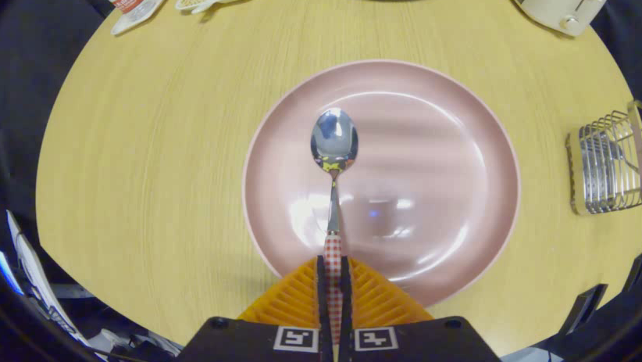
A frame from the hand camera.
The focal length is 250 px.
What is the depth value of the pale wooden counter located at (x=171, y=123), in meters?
Approximately 0.217m.
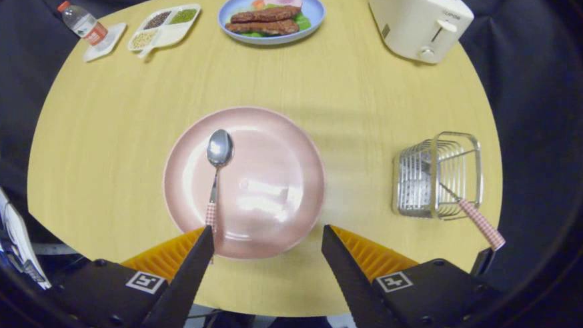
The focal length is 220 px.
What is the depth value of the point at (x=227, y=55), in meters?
Approximately 0.313m.
